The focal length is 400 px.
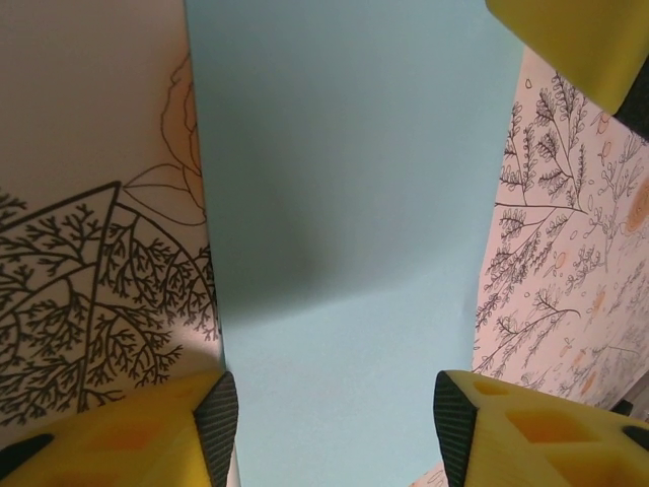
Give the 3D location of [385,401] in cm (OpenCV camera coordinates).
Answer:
(2.1, 5.7, 14.2)

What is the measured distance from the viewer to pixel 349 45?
0.08m

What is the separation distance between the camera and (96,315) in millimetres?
71

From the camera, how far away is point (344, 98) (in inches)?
3.41

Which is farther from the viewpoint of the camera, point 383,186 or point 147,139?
point 383,186

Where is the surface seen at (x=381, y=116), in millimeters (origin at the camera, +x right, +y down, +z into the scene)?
(13, -31, 95)

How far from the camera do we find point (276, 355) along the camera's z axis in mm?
102

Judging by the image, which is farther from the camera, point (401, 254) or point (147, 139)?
point (401, 254)

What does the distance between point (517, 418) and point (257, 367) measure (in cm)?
6.0

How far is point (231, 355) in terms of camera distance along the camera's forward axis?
0.09m

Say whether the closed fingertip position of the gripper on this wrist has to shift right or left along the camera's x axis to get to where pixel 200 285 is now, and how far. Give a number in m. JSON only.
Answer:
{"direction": "left", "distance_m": 0.028}

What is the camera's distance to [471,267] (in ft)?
0.47

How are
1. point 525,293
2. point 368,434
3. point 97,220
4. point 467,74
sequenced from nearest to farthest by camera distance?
point 97,220, point 467,74, point 368,434, point 525,293

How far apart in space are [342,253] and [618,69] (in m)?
0.07

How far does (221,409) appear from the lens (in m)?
0.08

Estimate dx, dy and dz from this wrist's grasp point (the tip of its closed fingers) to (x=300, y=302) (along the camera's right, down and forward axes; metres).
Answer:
(-0.009, -0.020, 0.006)

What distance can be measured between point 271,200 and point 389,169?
3.5 cm

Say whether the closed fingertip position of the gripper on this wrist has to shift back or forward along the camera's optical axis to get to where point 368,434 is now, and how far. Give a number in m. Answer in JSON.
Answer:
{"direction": "forward", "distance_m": 0.049}

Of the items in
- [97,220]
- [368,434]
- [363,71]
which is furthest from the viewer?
[368,434]

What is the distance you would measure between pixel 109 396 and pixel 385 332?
0.258 ft

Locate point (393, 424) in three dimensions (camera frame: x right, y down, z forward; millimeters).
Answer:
(25, 70, 152)

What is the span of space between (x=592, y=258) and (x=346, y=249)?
7.33 inches

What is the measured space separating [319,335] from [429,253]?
0.145 feet

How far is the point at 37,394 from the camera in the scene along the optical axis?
0.07 metres

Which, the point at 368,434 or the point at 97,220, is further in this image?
the point at 368,434

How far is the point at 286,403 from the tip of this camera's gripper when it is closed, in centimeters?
2.4

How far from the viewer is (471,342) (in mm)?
166
